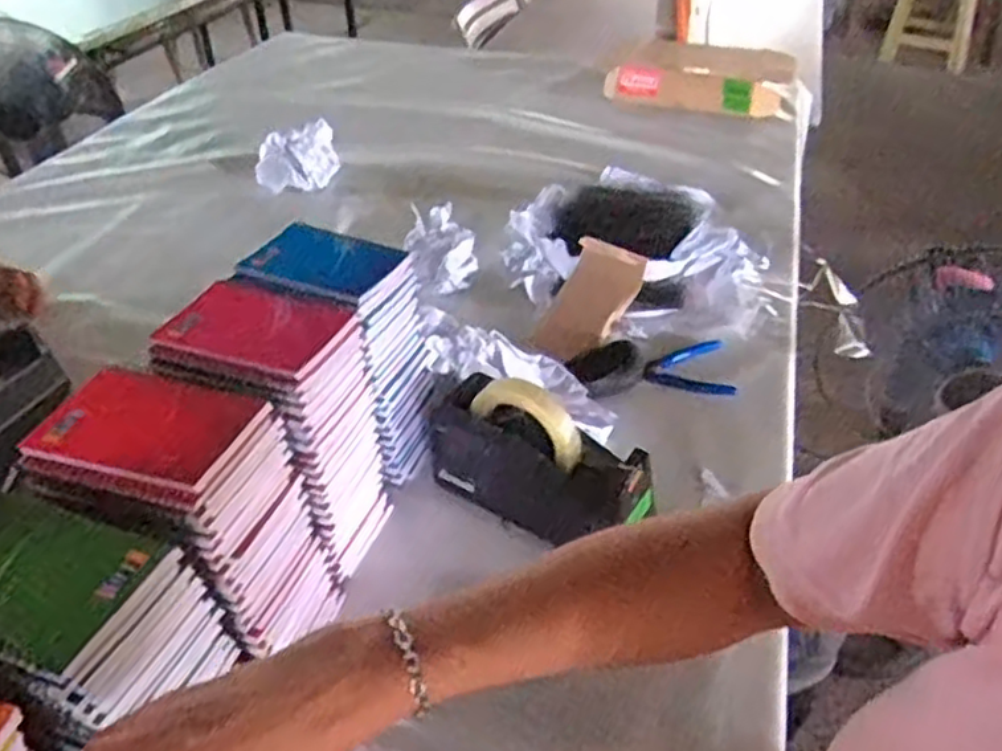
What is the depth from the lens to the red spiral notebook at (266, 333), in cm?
64.3
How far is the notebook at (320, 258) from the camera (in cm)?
74.3
